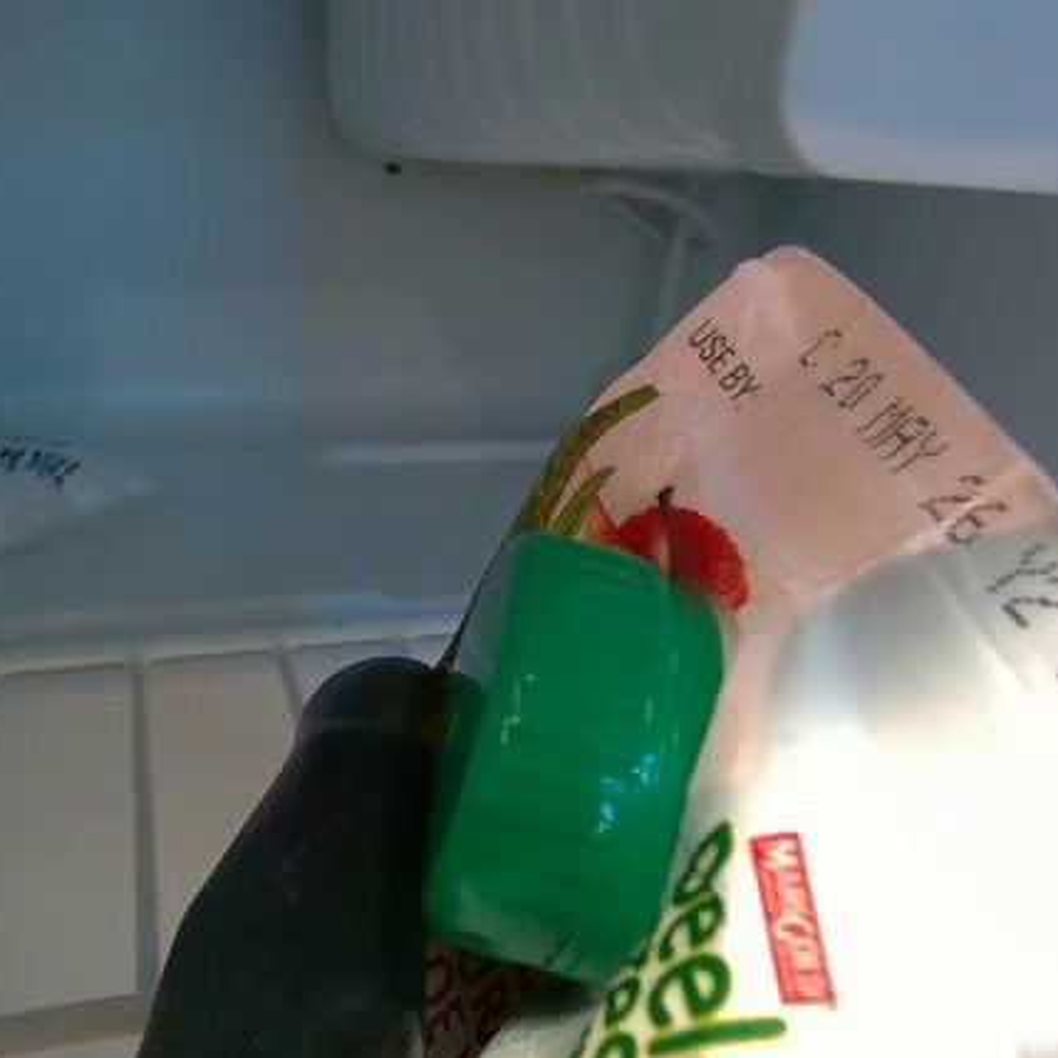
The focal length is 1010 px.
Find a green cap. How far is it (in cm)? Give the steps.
Location: (588, 667)
Opposite edges: (509, 960), (619, 554)
Size in the image = √((619 − 509)² + (960 − 554)²) = 421 px
Physical size ≈ 2.6 cm
Distance = focal length × physical size / size in the image = 1010 × 2.6 / 421 = 6.2 cm
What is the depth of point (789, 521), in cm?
6.8
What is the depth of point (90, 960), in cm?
15.1
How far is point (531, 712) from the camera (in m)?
0.059
